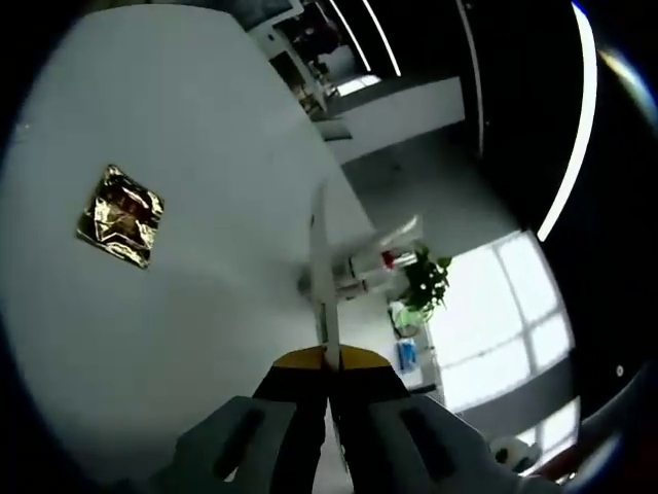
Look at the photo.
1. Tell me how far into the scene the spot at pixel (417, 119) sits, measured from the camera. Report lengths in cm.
Approximately 239.0 cm.
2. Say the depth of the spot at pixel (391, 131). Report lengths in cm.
Its depth is about 253.7 cm.
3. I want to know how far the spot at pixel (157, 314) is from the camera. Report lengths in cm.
About 10.6 cm from the camera.
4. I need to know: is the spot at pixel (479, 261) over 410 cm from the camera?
no
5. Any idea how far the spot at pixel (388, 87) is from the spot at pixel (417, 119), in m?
That's roughly 0.583 m.
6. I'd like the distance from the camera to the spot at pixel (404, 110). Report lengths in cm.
I'd estimate 228.2 cm.
